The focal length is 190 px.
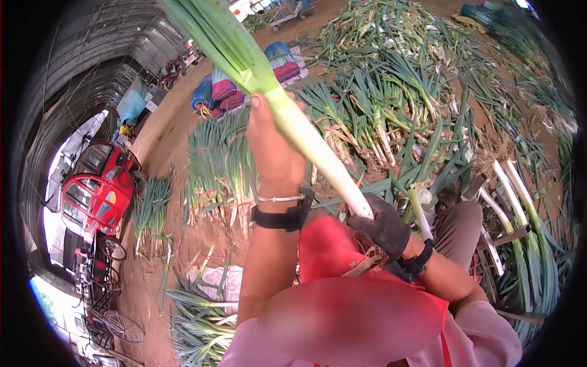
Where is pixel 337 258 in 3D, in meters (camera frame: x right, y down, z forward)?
(0.092, 0.194, 0.413)

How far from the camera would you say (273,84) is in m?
0.186

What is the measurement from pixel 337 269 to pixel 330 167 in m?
0.288

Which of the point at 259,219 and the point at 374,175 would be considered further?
the point at 374,175

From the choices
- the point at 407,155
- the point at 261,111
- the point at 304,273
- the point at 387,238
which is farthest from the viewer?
the point at 407,155

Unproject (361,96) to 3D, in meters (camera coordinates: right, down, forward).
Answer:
(0.364, -0.471, 0.981)

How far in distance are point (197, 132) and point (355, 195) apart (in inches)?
58.49

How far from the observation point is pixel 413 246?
267mm

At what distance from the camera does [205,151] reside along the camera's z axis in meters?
1.276

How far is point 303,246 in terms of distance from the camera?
44.8 cm

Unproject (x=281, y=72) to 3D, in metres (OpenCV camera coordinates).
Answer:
(-0.176, -1.043, 1.676)

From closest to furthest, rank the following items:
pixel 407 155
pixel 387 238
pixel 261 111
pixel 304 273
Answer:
pixel 261 111 → pixel 387 238 → pixel 304 273 → pixel 407 155

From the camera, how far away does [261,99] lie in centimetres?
18.7

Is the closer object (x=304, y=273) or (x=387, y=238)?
(x=387, y=238)

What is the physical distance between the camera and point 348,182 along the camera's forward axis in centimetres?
27.2

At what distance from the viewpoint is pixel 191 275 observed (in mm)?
1143

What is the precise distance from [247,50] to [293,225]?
0.735ft

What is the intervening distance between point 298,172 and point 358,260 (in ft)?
1.010

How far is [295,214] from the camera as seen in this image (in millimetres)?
255

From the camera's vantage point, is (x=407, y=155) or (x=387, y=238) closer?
(x=387, y=238)

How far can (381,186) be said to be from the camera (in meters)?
0.758

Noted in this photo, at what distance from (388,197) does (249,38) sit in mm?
753

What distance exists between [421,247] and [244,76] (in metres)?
0.369
